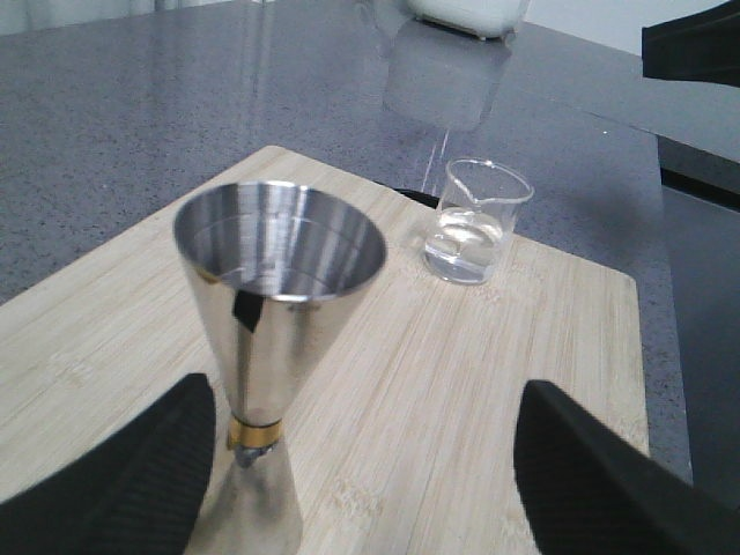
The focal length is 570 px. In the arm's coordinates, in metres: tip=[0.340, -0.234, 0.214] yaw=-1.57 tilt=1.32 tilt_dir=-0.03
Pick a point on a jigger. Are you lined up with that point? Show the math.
Jigger: pixel (281, 259)
Where the gripper would land if lowered vertically: below the image
Offset right in the image ≈ -0.024 m
Offset up in the image ≈ 0.044 m
Image right, in the arm's axes = (cos(yaw), sin(yaw)) = (cos(-1.57), sin(-1.57)) = (0.001, -1.000)
Image up, in the arm's axes = (-sin(yaw), cos(yaw)) = (1.000, 0.001)
Move = offset right × image right + offset up × image up = -0.024 × (0.001, -1.000) + 0.044 × (1.000, 0.001) = (0.044, 0.024) m
Target = tip + move = (0.340, -0.234) + (0.044, 0.024) = (0.384, -0.210) m
Length of the move = √(0.044² + 0.024²) = 0.050 m
Lined up (within 0.02 m)? 0.050 ≥ 0.02, so no
